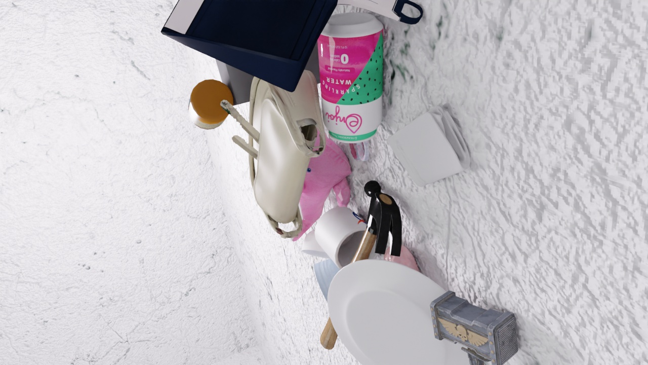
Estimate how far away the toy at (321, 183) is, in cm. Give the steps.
Opposite edges: (327, 137), (304, 232)
Real size ≈ 19.0 cm
Apparent size = √((327 - 304)² + (232 - 137)²) = 98 px
Focal length ≈ 460 px
Distance from the camera = focal length · real size / apparent size = 460 · 19.0 / 98 = 89.2 cm
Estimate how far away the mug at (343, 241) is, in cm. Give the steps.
Opposite edges: (319, 218), (355, 254)
Real size ≈ 9.4 cm
Apparent size = √((355 - 319)² + (254 - 218)²) = 51 px
Distance from the camera = focal length · real size / apparent size = 460 · 9.4 / 51 = 84.8 cm
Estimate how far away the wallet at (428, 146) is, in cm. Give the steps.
Opposite edges: (421, 114), (459, 172)
Real size ≈ 8.7 cm
Apparent size = √((459 - 421)² + (172 - 114)²) = 69 px
Distance from the camera = focal length · real size / apparent size = 460 · 8.7 / 69 = 58.0 cm
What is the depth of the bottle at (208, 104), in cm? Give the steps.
Opposite edges: (210, 79), (210, 129)
Real size ≈ 8.7 cm
Apparent size = 129 - 79 = 50 px
Distance from the camera = focal length · real size / apparent size = 460 · 8.7 / 50 = 80.0 cm
